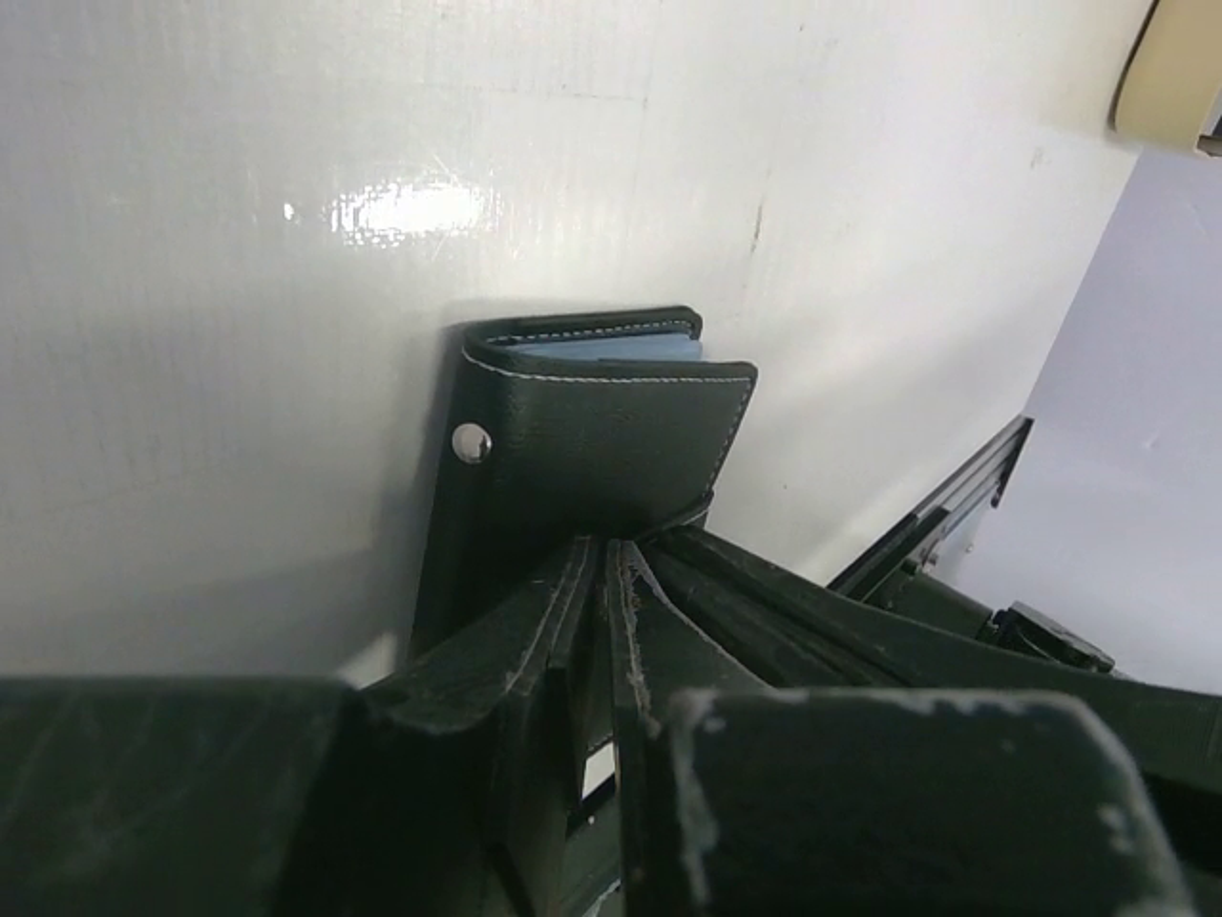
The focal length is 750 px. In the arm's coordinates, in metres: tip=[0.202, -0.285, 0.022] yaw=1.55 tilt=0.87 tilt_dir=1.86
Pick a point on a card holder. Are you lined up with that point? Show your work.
Card holder: at (608, 446)
Going straight down, the gripper lands at: (596, 546)
Offset right in the picture ~ 0.004 m
Offset up in the picture ~ 0.022 m
Picture right, in the arm's axes = (cos(yaw), sin(yaw)) = (cos(1.55), sin(1.55)) = (0.021, 1.000)
Picture up, in the arm's axes = (-sin(yaw), cos(yaw)) = (-1.000, 0.021)
Move = offset right * picture right + offset up * picture up = 0.004 * (0.021, 1.000) + 0.022 * (-1.000, 0.021) = (-0.022, 0.004) m
Target = tip + move = (0.202, -0.285) + (-0.022, 0.004) = (0.180, -0.281) m
Distance to move = sqrt((-0.022)**2 + 0.004**2) = 0.022 m
Lined up (within 0.02 m)? 0.022 >= 0.02, so no
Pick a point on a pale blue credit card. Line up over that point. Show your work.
Pale blue credit card: at (596, 352)
Going straight down, the gripper lands at: (596, 546)
Offset right in the picture ~ 0.011 m
Offset up in the picture ~ 0.035 m
Picture right, in the arm's axes = (cos(yaw), sin(yaw)) = (cos(1.55), sin(1.55)) = (0.021, 1.000)
Picture up, in the arm's axes = (-sin(yaw), cos(yaw)) = (-1.000, 0.021)
Move = offset right * picture right + offset up * picture up = 0.011 * (0.021, 1.000) + 0.035 * (-1.000, 0.021) = (-0.035, 0.012) m
Target = tip + move = (0.202, -0.285) + (-0.035, 0.012) = (0.167, -0.273) m
Distance to move = sqrt((-0.035)**2 + 0.012**2) = 0.037 m
Lined up already (within 0.02 m)? 0.037 >= 0.02, so no
